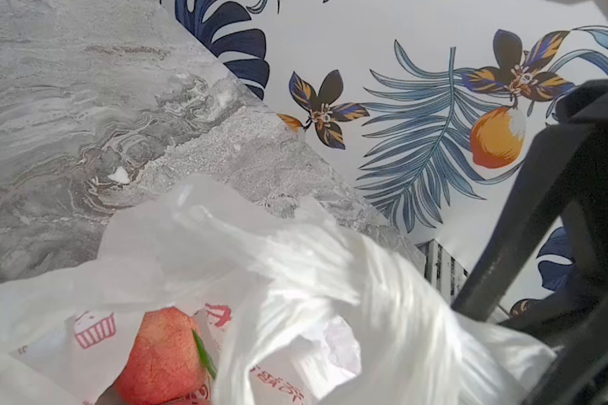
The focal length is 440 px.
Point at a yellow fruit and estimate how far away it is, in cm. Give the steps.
Position in the image: (497, 138)
Edge pixels: (497, 108), (497, 168)
Apparent size = 168 − 108 = 60 px
Physical size ≈ 8.1 cm
Depth = focal length × physical size ÷ apparent size = 440 × 8.1 ÷ 60 = 59.4 cm
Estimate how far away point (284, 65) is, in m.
0.683
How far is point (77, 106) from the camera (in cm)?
44.7
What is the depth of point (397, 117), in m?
0.656
